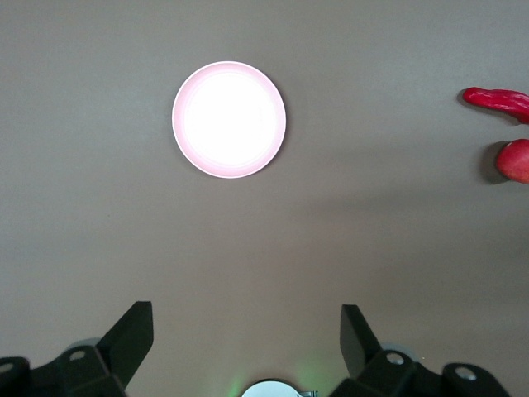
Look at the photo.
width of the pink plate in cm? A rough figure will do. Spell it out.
Twenty centimetres.
